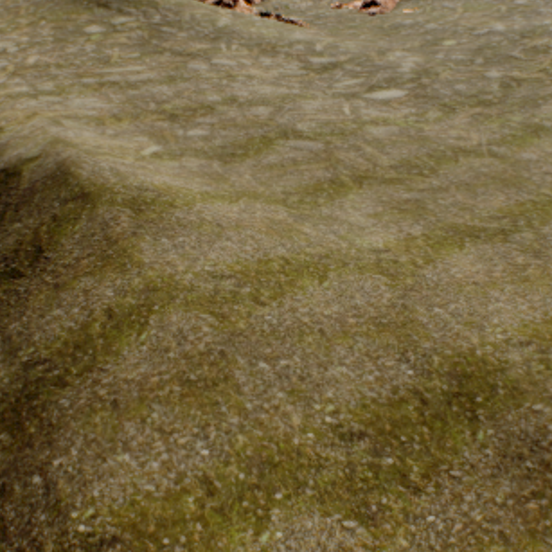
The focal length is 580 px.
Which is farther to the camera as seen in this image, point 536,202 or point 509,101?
point 509,101

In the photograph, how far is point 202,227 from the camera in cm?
1059

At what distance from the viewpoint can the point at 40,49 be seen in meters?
22.9

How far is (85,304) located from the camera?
916 cm

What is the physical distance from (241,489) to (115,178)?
7377mm

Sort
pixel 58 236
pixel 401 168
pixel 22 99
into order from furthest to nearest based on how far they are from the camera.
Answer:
pixel 22 99, pixel 401 168, pixel 58 236

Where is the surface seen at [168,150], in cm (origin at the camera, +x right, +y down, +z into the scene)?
(-279, -331, 1496)

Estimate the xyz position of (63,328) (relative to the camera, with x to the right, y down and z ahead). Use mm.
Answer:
(-3189, 765, 8886)

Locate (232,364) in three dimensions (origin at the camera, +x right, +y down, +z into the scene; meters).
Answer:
(-0.57, 1.17, 7.85)

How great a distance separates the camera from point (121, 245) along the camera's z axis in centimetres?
994

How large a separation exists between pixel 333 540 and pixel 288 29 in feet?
84.7

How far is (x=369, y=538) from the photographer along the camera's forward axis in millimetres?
6386

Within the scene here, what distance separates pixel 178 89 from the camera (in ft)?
63.2

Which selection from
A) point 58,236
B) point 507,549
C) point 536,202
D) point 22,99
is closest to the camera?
point 507,549

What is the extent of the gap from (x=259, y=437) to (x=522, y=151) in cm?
1147

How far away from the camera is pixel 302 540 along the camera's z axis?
20.5 ft

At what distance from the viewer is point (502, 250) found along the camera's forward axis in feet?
35.5

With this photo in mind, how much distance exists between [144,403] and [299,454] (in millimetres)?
2048

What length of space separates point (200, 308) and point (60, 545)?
3.57 metres

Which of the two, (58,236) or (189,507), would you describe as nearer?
(189,507)

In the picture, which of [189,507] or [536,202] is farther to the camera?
[536,202]

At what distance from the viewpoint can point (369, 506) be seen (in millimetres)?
6642

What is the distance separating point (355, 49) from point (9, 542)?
74.2ft
